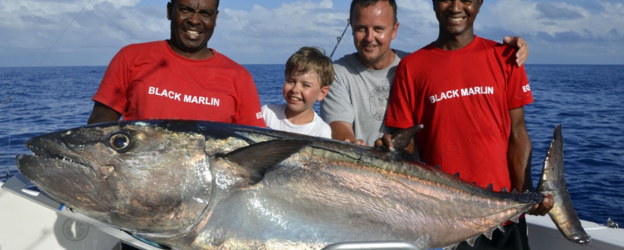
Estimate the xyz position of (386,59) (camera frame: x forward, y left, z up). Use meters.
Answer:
(3.61, -0.52, 0.46)

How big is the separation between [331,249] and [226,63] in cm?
182

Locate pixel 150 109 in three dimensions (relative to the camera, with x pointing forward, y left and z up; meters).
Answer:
(2.93, 0.93, 0.09)

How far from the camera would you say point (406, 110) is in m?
3.31

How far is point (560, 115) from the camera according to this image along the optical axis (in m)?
19.4

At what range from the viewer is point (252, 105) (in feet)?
10.4

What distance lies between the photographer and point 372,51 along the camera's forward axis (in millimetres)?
3494

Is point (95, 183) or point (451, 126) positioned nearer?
point (95, 183)

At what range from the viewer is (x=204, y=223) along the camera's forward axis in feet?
6.64

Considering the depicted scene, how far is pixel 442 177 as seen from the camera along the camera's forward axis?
8.36ft

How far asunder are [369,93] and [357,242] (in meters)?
1.96

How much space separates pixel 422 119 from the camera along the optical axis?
10.8 feet

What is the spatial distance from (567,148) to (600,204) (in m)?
4.75

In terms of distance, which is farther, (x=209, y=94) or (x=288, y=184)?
(x=209, y=94)

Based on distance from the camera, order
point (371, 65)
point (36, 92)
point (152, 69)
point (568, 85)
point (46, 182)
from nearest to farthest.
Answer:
point (46, 182) → point (152, 69) → point (371, 65) → point (36, 92) → point (568, 85)

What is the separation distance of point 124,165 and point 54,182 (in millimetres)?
256

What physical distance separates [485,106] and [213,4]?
1.78 m

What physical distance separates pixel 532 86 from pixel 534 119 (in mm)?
19357

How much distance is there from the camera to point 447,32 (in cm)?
332

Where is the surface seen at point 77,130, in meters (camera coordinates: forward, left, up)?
(2.02, 0.93, -0.02)

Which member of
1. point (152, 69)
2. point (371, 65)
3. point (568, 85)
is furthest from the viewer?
point (568, 85)

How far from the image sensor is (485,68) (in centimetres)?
323

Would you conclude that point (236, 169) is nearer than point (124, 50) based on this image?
Yes
